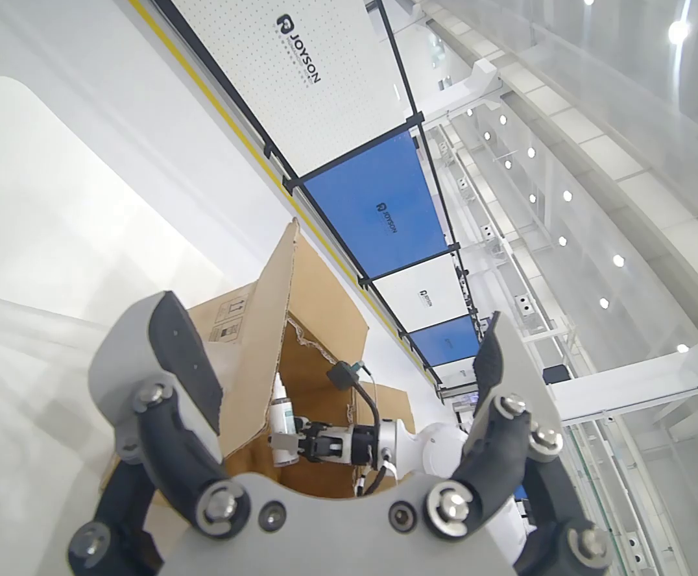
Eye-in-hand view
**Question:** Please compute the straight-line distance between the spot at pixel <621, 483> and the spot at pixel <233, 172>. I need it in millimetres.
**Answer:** 7484

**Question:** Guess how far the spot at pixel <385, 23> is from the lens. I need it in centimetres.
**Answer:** 177.7

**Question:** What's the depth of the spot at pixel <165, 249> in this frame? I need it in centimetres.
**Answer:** 48.4

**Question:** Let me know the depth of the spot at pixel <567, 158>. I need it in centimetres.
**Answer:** 567.5

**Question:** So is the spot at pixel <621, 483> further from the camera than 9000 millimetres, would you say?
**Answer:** No.

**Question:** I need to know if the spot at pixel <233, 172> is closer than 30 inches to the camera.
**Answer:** No.

